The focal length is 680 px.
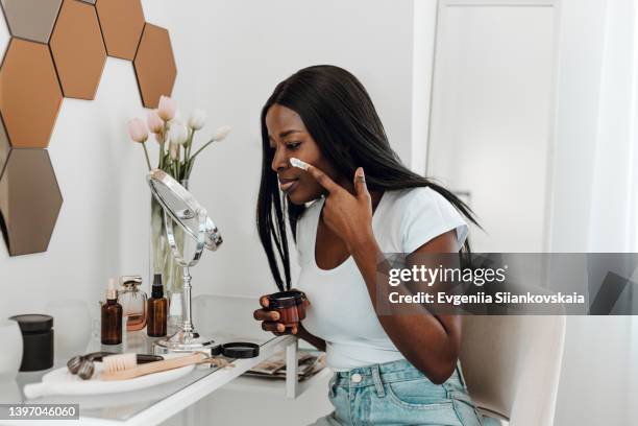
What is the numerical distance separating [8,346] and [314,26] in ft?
3.94

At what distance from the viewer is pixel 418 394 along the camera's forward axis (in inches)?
50.3

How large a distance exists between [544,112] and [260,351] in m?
1.18

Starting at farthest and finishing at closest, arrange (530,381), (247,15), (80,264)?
1. (247,15)
2. (80,264)
3. (530,381)

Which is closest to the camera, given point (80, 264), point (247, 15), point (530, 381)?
point (530, 381)

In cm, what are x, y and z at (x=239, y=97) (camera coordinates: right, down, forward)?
(-23, -33, 196)

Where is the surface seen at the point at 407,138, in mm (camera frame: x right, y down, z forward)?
(239, -202, 1838)

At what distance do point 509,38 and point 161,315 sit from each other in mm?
1326

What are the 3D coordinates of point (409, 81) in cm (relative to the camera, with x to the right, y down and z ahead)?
(24, -35, 181)

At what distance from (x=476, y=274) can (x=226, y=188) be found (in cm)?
83

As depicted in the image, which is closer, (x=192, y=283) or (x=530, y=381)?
(x=530, y=381)

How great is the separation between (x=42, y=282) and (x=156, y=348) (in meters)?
0.30

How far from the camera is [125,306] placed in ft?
4.68

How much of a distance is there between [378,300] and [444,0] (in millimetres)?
1208

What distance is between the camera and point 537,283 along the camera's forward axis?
6.71 ft

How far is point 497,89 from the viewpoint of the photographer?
80.3 inches

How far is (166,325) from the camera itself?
4.67 feet

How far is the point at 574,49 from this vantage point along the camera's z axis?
200 cm

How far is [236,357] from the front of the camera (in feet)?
4.21

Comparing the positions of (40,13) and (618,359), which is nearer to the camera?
(40,13)

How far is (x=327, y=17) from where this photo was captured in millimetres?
1872

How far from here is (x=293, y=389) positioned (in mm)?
1529
